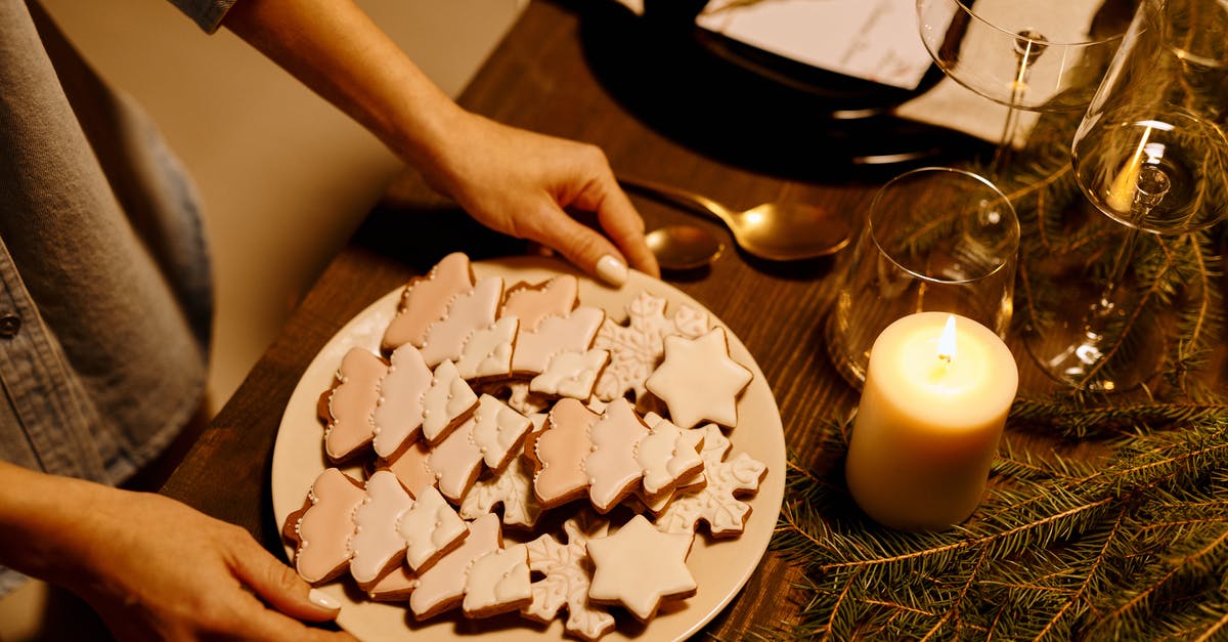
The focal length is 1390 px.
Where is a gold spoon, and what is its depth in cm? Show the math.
Position in the image: (763, 224)
Opposite edges: (619, 179), (847, 244)
Size in the image = √((847 − 619)² + (244 − 179)²) = 237 px
Real size ≈ 13.9 cm
Depth = focal length × real size / size in the image = 1390 × 13.9 / 237 = 81.5 cm
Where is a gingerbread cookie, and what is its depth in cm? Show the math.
Position in the image: (641, 343)
Opposite edges: (594, 390), (686, 305)
Size in the image = √((686 − 594)² + (390 − 305)²) = 125 px
Real size ≈ 6.5 cm
Depth = focal length × real size / size in the image = 1390 × 6.5 / 125 = 72.3 cm
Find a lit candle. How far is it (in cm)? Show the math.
Position in the image: (928, 421)
Opposite edges: (898, 526), (960, 317)
Size in the image = √((960 − 898)² + (526 − 317)²) = 218 px
Real size ≈ 10.1 cm
Depth = focal length × real size / size in the image = 1390 × 10.1 / 218 = 64.4 cm
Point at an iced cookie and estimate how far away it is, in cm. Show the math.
Position in the image: (379, 529)
Opposite edges: (364, 589), (391, 471)
Size in the image = √((391 − 364)² + (589 − 471)²) = 121 px
Real size ≈ 5.7 cm
Depth = focal length × real size / size in the image = 1390 × 5.7 / 121 = 65.5 cm
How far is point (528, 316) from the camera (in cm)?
73.6
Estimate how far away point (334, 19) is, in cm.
77.9
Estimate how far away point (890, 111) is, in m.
0.85
